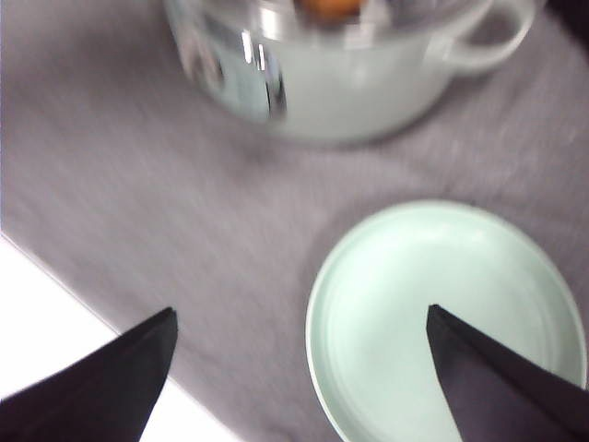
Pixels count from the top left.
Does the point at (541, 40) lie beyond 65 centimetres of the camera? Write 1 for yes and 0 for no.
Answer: 0
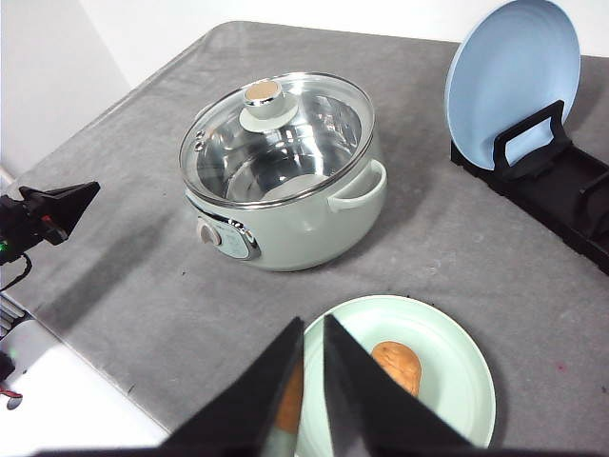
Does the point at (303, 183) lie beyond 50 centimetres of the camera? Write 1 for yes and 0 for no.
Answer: 1
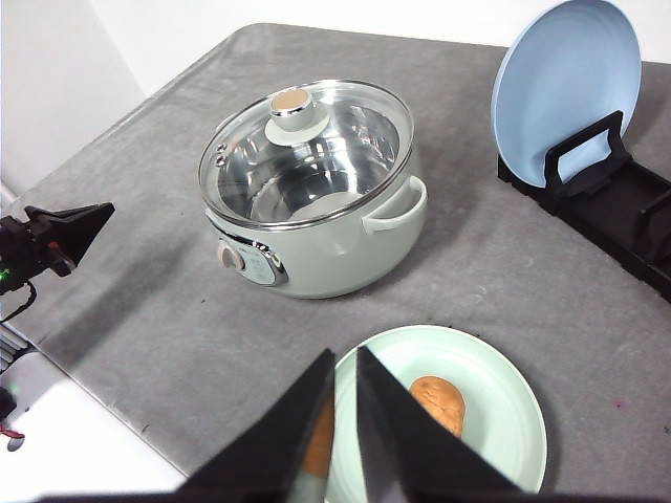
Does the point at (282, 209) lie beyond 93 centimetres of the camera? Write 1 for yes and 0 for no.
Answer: 0
